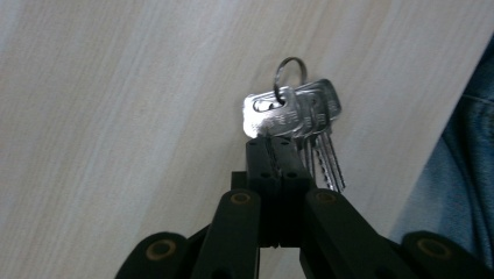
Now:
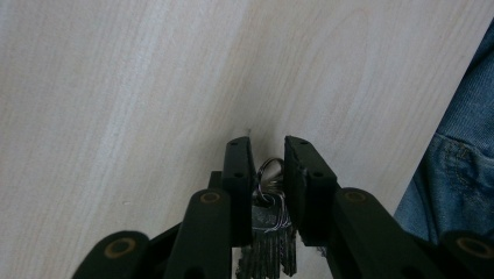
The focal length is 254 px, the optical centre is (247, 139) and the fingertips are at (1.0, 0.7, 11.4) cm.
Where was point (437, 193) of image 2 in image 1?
[480, 163]
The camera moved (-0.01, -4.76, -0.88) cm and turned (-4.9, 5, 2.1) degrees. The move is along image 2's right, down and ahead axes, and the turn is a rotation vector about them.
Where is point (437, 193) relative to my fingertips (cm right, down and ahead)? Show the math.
Match in image 1: (480, 163)
Lens distortion: small
Corrected for the turn = (480, 163) rotated by (4.9, -5, -2.1) degrees = (442, 133)
Disparity in y = 133 - 193 = -60 px
Pixels from centre = 133 - 139 = -6 px
Depth = (focal length * move down - pixels from centre * move ahead) / disparity = (254 * (-4.76) - (-6) * (-0.88)) / (-60) = (-1209.04 - 5.28) / (-60) = -1214.32 / (-60) = 20.2 cm
Right of the camera ≈ 15.3 cm
Down from the camera ≈ 4.4 cm
Offset = (right, down, depth) - fingertips = (15.3, 4.4, 20.2) - (1.0, 0.7, 11.4) = (14.3, 3.7, 8.8) cm
Would closing now pinch that exact spot? no
